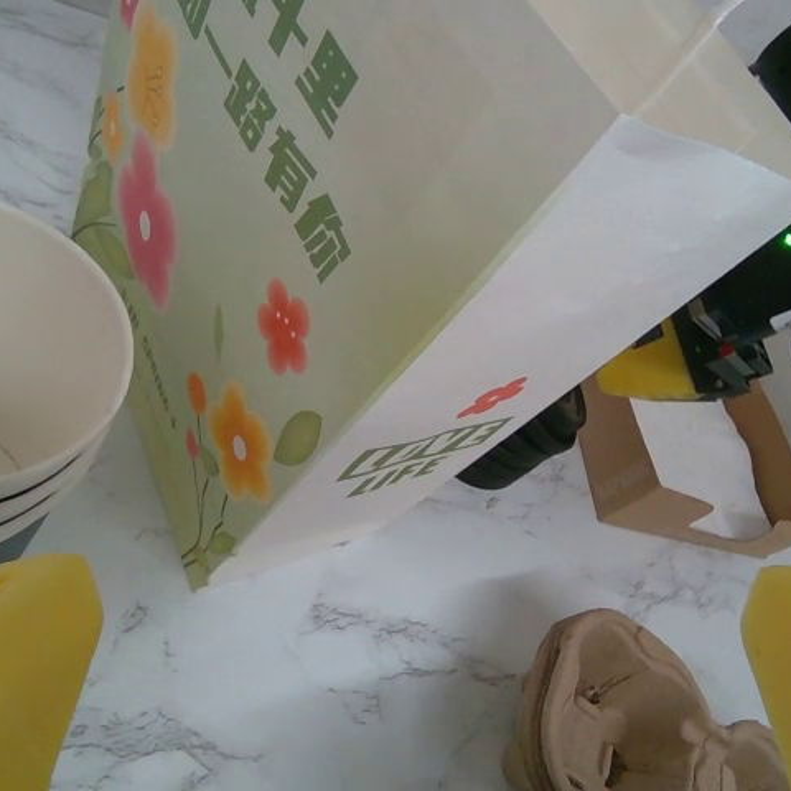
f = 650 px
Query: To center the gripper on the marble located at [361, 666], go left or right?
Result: left
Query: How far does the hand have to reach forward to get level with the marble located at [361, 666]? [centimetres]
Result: ~13.8 centimetres
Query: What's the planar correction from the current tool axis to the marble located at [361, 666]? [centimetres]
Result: left: 3.0 centimetres, then down: 19.7 centimetres
